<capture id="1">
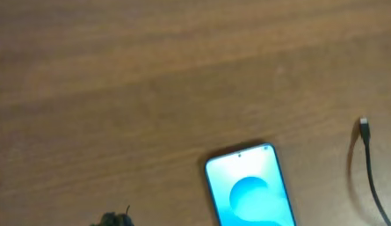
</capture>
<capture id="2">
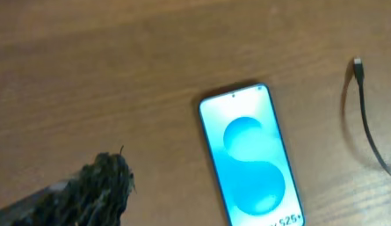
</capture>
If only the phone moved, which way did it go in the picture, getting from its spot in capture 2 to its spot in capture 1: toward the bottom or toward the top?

Toward the bottom

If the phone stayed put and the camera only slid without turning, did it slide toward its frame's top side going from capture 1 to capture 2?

No

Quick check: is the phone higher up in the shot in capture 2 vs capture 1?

Yes

